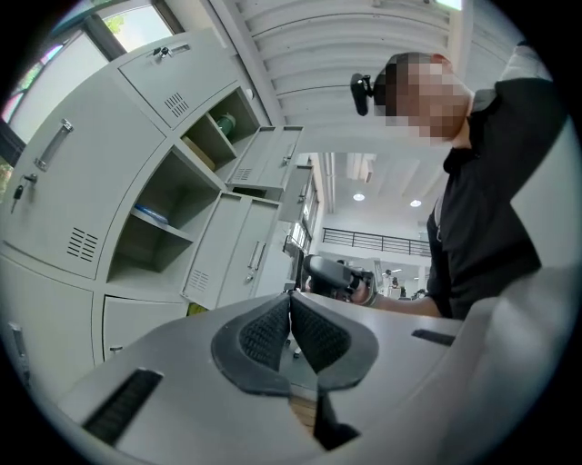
> What's the spatial distance between point column 254, row 138 and point column 372, row 116?
(A) 60 in
(B) 29 in
A
> What's the spatial distance between the locker door at column 237, row 253 and point column 182, row 127?
(A) 18 in
(B) 11 in
A
> What's the spatial distance between point column 384, row 170 and point column 226, row 201?
(A) 123 in
(B) 76 in
(C) 197 in
(D) 315 in
C
> What's the spatial distance between point column 416, row 227 and point column 163, row 210?
(A) 116 in
(B) 306 in
(C) 188 in
(D) 71 in
B
> camera-to-point column 254, row 138 minus camera-to-locker door at column 237, row 253?
(A) 7 in
(B) 5 in
(C) 11 in
A
> Work out how far point column 182, row 127 is from the camera's viewpoint.
(A) 7 in
(B) 18 in
(C) 12 in
(D) 29 in
C
> Which object lies further away from the lens, point column 416, row 227 or point column 163, row 210?
(A) point column 416, row 227
(B) point column 163, row 210
A
> Between point column 384, row 170 and point column 226, row 201, what's closest to the camera?
(A) point column 226, row 201
(B) point column 384, row 170
A
